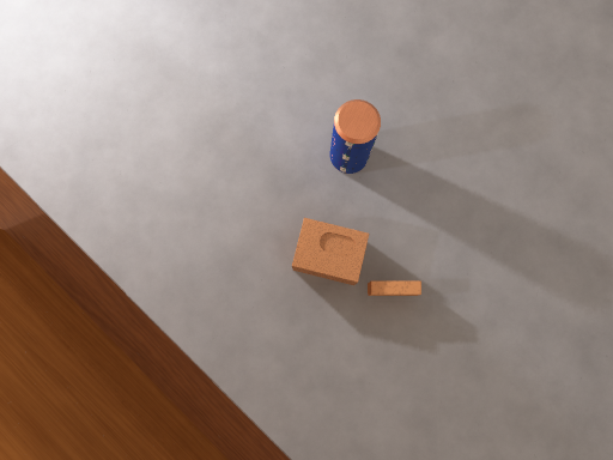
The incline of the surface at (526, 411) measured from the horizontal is 0°.
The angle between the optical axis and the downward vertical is 10°.
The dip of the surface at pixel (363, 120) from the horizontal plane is 0°.
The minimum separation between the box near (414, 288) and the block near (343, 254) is 1.6 cm.
